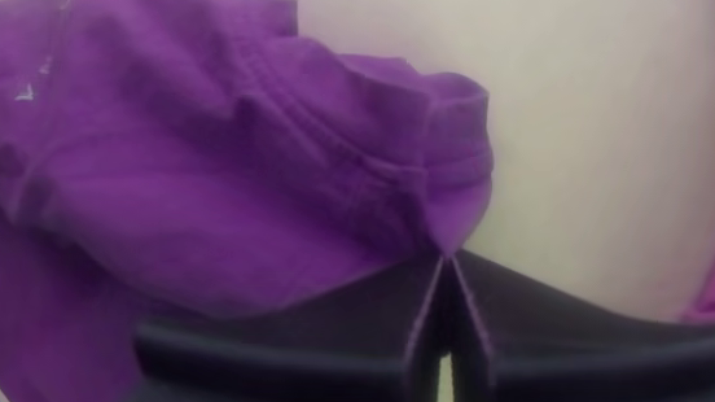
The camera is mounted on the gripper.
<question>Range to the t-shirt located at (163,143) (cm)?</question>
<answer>16.7 cm</answer>
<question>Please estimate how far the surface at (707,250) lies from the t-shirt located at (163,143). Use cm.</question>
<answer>20.9 cm</answer>
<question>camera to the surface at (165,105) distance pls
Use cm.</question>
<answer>16.4 cm</answer>
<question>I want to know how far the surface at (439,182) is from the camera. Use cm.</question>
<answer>13.5 cm</answer>
